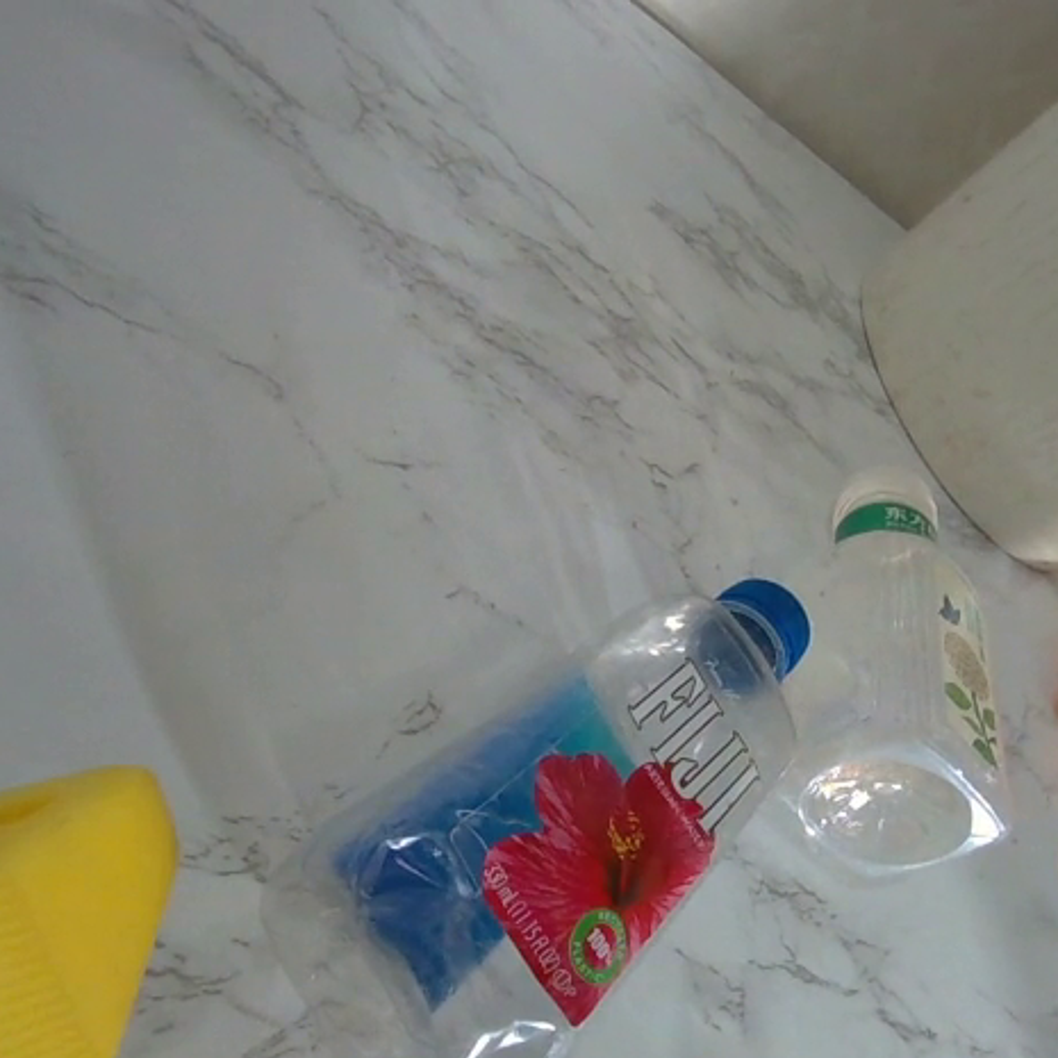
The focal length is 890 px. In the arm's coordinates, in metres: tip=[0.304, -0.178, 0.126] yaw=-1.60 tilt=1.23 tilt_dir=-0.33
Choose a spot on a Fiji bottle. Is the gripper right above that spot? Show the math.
Fiji bottle: at (569, 877)
Spot straight below the gripper: (231, 953)
Error right in the image ~ 0.040 m
Error up in the image ~ 0.011 m
Image right, in the arm's axes = (cos(yaw), sin(yaw)) = (cos(-1.60), sin(-1.60)) = (-0.029, -1.000)
Image up, in the arm's axes = (-sin(yaw), cos(yaw)) = (1.000, -0.029)
Move = error right * image right + error up * image up = 0.040 * (-0.029, -1.000) + 0.011 * (1.000, -0.029) = (0.010, -0.040) m
New position = tip + move = (0.304, -0.178) + (0.010, -0.040) = (0.314, -0.218) m
Distance to move = sqrt(0.010**2 + (-0.040)**2) = 0.041 m
Lined up (within 0.02 m)? 0.041 >= 0.02, so no
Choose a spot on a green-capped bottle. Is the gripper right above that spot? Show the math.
Green-capped bottle: at (904, 681)
Spot straight below the gripper: (231, 953)
Error right in the image ~ 0.147 m
Error up in the image ~ 0.080 m
Image right, in the arm's axes = (cos(yaw), sin(yaw)) = (cos(-1.60), sin(-1.60)) = (-0.029, -1.000)
Image up, in the arm's axes = (-sin(yaw), cos(yaw)) = (1.000, -0.029)
Move = error right * image right + error up * image up = 0.147 * (-0.029, -1.000) + 0.080 * (1.000, -0.029) = (0.076, -0.149) m
New position = tip + move = (0.304, -0.178) + (0.076, -0.149) = (0.380, -0.327) m
Distance to move = sqrt(0.076**2 + (-0.149)**2) = 0.167 m
Lined up (within 0.02 m)? 0.167 >= 0.02, so no
